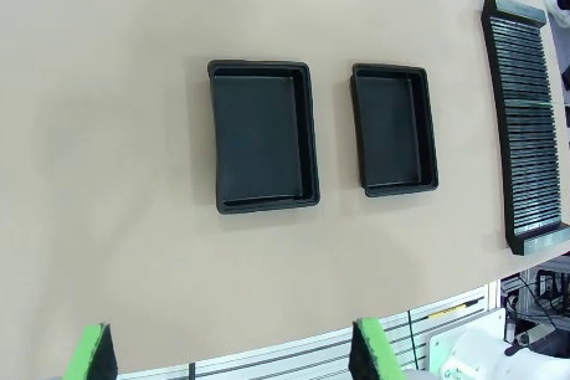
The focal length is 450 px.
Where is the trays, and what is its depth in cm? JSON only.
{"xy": [263, 135], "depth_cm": 58.8}
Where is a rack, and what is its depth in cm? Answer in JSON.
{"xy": [528, 126], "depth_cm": 72.4}
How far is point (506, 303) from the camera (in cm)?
184.7
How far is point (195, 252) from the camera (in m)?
0.56
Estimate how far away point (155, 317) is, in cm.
55.0
